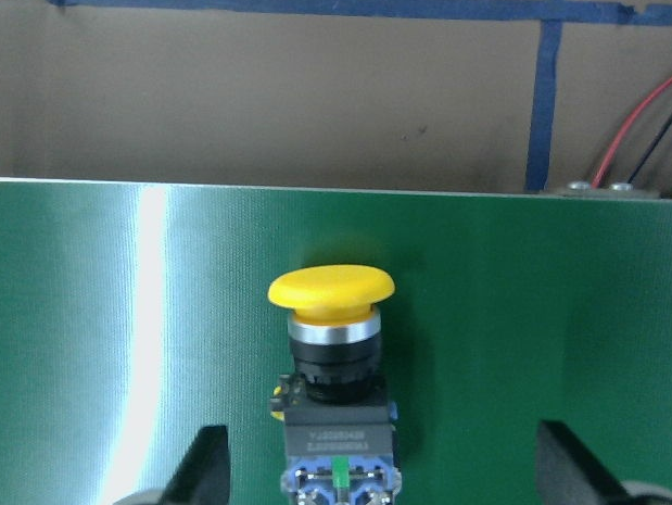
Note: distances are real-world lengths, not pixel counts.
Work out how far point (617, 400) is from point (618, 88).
Somewhere around 14.4 cm.
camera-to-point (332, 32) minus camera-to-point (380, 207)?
Something like 6.6 cm.
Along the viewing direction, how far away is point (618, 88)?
Its depth is about 23.0 cm.
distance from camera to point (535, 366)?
It's roughly 17.5 cm from the lens.
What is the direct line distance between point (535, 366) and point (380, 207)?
Roughly 7.8 cm.
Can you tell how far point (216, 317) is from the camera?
Approximately 18.2 cm.
